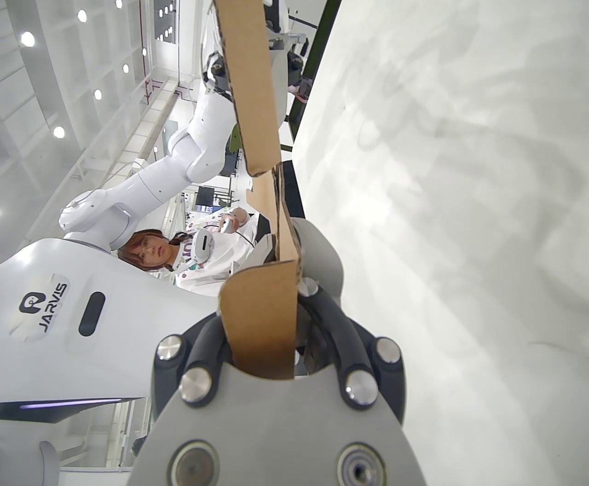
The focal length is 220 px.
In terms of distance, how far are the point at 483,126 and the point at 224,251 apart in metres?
0.931

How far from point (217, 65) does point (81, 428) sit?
661.6 centimetres

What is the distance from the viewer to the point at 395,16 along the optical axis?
0.911 ft

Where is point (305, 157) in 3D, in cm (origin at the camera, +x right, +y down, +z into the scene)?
(4.3, -20.1, 59.6)

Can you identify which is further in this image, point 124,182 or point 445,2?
point 124,182

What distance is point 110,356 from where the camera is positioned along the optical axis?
0.321m

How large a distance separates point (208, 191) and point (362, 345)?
5187mm

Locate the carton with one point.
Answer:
(251, 88)

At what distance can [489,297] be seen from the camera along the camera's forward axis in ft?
0.544

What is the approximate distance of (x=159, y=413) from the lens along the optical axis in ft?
0.174

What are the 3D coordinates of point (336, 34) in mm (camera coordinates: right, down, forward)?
(101, -417, 443)

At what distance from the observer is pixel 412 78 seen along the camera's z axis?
252mm

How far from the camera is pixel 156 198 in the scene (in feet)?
1.655

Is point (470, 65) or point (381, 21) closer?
point (470, 65)

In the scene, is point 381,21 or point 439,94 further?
point 381,21

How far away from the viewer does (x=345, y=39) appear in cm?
40.6

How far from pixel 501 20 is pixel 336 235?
331 mm

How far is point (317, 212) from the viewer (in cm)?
49.8
